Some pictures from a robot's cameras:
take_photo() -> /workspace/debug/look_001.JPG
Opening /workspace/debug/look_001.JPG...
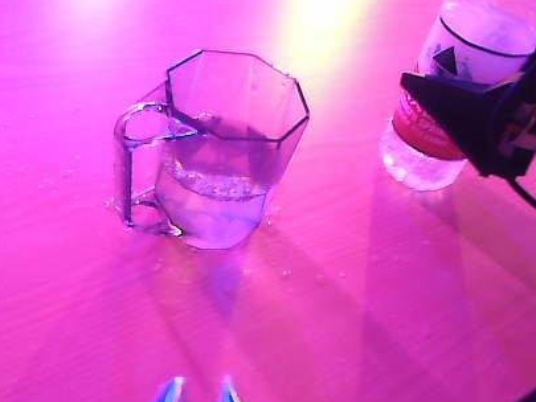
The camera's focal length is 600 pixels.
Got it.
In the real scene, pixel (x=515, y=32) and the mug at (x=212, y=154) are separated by 21.1 centimeters, point to point.
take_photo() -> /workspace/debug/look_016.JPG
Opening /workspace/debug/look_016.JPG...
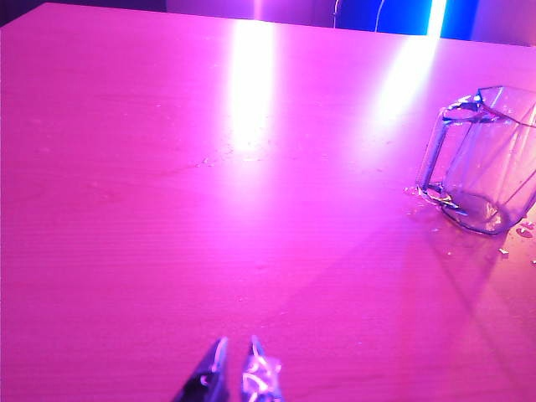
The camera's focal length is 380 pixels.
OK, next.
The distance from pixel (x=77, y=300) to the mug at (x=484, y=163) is 30.4 centimeters.
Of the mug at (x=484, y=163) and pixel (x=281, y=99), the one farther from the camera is pixel (x=281, y=99).
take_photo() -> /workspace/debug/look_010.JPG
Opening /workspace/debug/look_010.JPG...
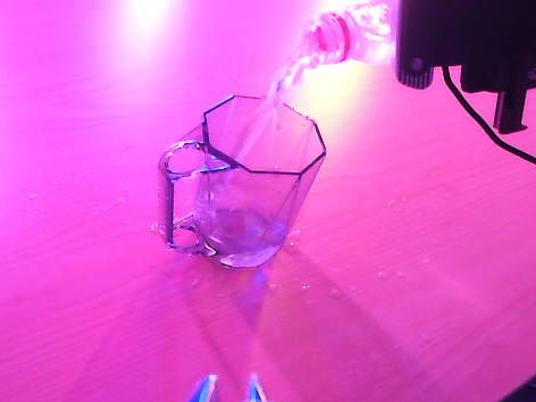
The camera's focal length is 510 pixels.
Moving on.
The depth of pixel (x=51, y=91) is 48.3 centimeters.
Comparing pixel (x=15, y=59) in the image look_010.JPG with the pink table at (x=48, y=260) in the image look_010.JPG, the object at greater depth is pixel (x=15, y=59) in the image look_010.JPG.
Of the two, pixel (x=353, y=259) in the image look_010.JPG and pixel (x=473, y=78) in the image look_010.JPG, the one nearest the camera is pixel (x=473, y=78) in the image look_010.JPG.
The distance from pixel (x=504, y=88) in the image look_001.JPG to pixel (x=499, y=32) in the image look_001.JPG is 4.3 centimeters.
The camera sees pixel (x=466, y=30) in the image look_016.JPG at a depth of 123.1 centimeters.
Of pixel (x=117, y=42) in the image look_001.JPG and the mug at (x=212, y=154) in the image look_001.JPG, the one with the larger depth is pixel (x=117, y=42) in the image look_001.JPG.
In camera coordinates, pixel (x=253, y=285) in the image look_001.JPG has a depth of 37.3 centimeters.
